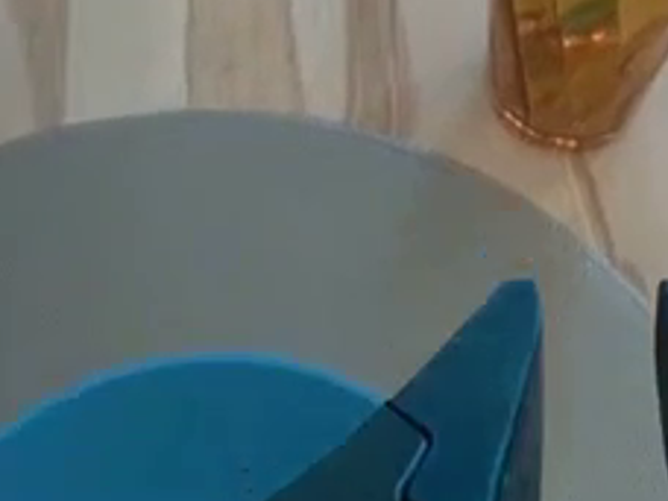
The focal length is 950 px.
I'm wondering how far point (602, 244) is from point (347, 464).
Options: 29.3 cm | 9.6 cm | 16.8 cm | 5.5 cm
29.3 cm
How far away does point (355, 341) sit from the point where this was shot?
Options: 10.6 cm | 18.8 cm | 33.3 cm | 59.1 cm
33.3 cm
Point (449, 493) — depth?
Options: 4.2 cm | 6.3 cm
6.3 cm
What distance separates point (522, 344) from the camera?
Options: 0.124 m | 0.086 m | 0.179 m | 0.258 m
0.086 m
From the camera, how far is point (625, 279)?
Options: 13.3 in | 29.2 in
13.3 in
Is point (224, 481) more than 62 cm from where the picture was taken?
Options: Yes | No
No
